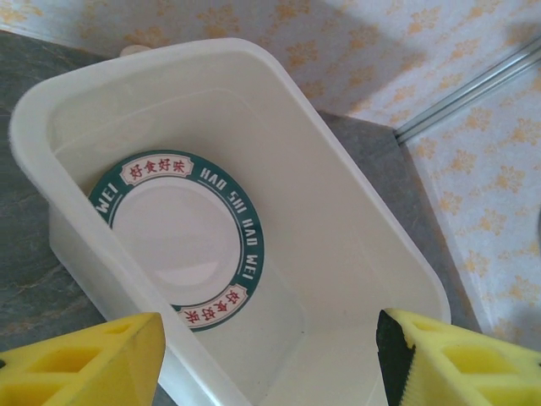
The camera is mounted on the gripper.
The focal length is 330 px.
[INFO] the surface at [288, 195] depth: 14.5 in.
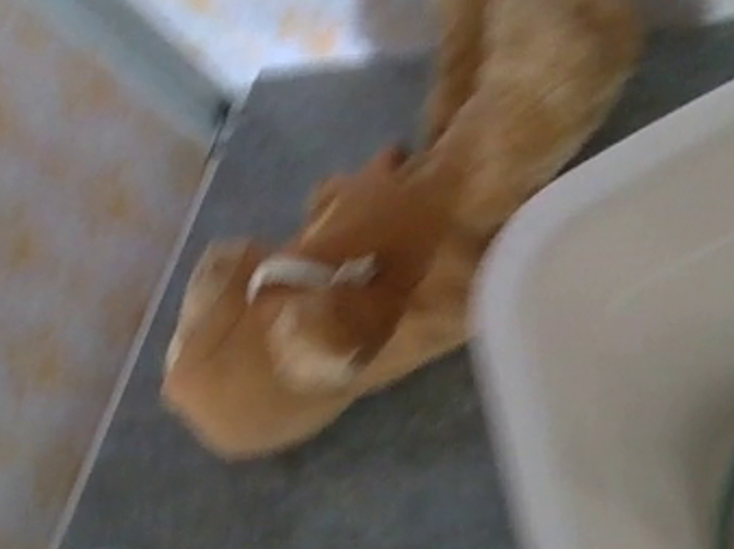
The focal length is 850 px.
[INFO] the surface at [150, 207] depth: 27.9 in.
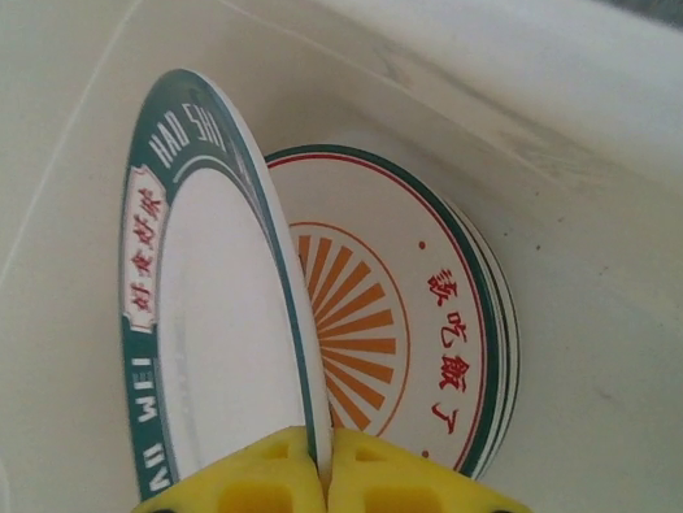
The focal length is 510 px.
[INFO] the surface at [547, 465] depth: 8.3 in.
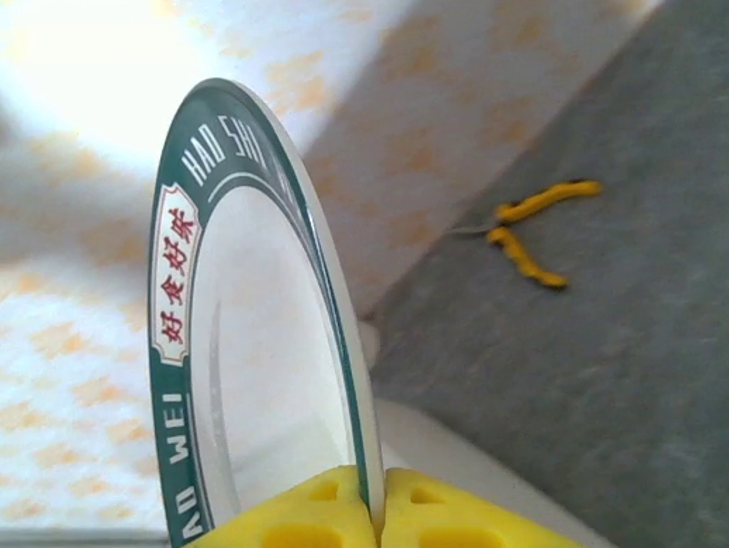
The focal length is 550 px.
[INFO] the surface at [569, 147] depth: 19.3 in.
